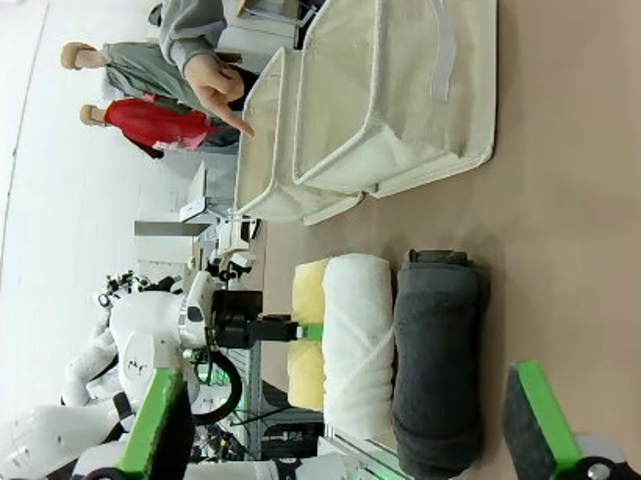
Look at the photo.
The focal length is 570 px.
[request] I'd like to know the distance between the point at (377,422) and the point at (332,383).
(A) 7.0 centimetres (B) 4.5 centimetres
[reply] A
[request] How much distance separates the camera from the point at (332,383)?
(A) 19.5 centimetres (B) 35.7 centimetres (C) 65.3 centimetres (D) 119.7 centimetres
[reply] C
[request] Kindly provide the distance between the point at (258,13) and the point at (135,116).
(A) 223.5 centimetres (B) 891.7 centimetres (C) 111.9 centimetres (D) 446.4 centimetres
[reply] C
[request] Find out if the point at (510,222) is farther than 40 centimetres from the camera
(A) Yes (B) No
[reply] A
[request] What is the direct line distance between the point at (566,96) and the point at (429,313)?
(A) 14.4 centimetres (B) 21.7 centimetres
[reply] B
